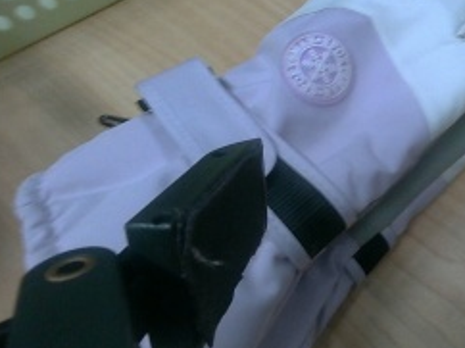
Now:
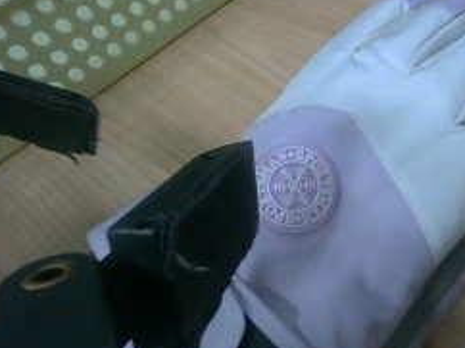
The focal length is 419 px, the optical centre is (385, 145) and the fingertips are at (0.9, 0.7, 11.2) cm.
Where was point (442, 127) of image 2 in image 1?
[445, 37]
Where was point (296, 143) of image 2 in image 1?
[324, 32]
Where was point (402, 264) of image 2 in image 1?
[404, 133]
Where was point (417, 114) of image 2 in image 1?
[425, 25]
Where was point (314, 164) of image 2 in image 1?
[337, 51]
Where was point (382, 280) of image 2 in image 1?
[387, 145]
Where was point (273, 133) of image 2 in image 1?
[301, 27]
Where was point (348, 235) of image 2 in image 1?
[361, 111]
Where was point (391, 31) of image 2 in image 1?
out of view
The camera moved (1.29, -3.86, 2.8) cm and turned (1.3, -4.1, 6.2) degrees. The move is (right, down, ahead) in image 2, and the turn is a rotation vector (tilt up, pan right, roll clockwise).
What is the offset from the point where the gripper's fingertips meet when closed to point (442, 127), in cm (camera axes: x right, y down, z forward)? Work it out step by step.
In image 1: (445, 37)
Lens distortion: small
Without the rotation = (445, 37) rotated by (-1.3, 4.1, -6.2) degrees = (464, 38)
Shift in y = 38 - 127 = -89 px
Pixels from centre = 38 - 145 = -107 px
Depth = (focal length × move down - pixels from centre × move ahead) / shift = (419 × (-3.86) - (-107) × 2.8) / (-89) = (-1617.34 - (-299.6)) / (-89) = -1317.74 / (-89) = 14.8 cm
Right of the camera = (x - centre x) × depth / focal length = (442 - 385) × 14.8 / 419 = 2.0 cm
Down from the camera = (y - centre y) × depth / focal length = (127 - 145) × 14.8 / 419 = -0.6 cm
From the fingertips = (right, down, depth) - fingertips = (2.0, -0.6, 14.8) - (0.9, 0.7, 11.2) = (1.1, -1.3, 3.6) cm
Is that point where the fingertips would close? no
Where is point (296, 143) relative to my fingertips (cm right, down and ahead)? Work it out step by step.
In image 1: (324, 32)
Lens distortion: small
Without the rotation = (324, 32) rotated by (-1.3, 4.1, -6.2) degrees = (343, 49)
Shift in y = 49 - 143 = -94 px
Pixels from centre = 49 - 145 = -96 px
Depth = (focal length × move down - pixels from centre × move ahead) / shift = (419 × (-3.86) - (-96) × 2.8) / (-94) = (-1617.34 - (-268.8)) / (-94) = -1348.54 / (-94) = 14.3 cm
Right of the camera = (x - centre x) × depth / focal length = (296 - 385) × 14.3 / 419 = -3.0 cm
Down from the camera = (y - centre y) × depth / focal length = (143 - 145) × 14.3 / 419 = -0.1 cm
From the fingertips = (right, down, depth) - fingertips = (-3.0, -0.1, 14.3) - (0.9, 0.7, 11.2) = (-3.9, -0.8, 3.1) cm
Is that point where the fingertips would close? no
